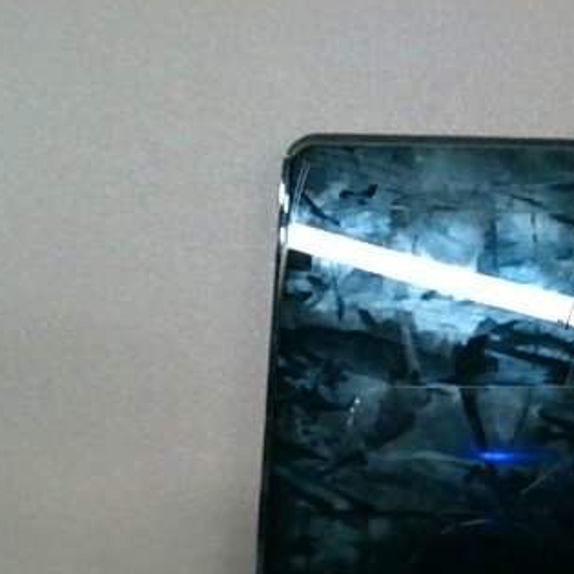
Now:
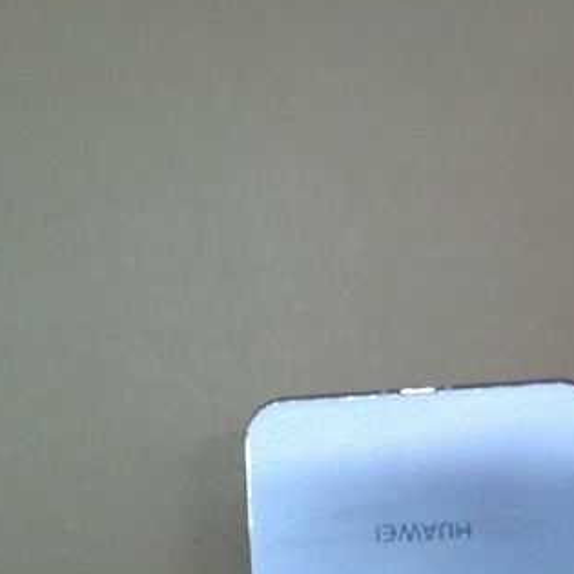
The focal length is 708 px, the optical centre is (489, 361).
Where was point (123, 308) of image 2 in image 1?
[343, 95]
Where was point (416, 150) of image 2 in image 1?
out of view
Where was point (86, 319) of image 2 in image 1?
[299, 91]
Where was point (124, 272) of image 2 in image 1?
[361, 57]
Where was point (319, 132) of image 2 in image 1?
out of view
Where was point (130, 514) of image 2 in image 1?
[255, 321]
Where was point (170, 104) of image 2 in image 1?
out of view
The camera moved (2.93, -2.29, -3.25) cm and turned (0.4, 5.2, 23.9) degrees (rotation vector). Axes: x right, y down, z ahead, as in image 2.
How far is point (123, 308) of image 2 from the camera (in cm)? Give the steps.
Same point in image 1: (343, 95)
Lens distortion: small
Without the rotation = (343, 95) rotated by (-0.4, -5.2, -23.9) degrees = (179, 190)
Shift in y = 190 − 308 = -118 px
Pixels from centre = 190 − 361 = -171 px
Depth = (focal length × move down − pixels from centre × move ahead) / shift = (708 × (-2.29) − (-171) × (-3.25)) / (-118) = (-1621.32 − 555.75) / (-118) = -2177.07 / (-118) = 18.4 cm
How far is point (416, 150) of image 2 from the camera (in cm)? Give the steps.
Same point in image 1: out of view, so can't triangulate
Depth ≈ 19.0 cm
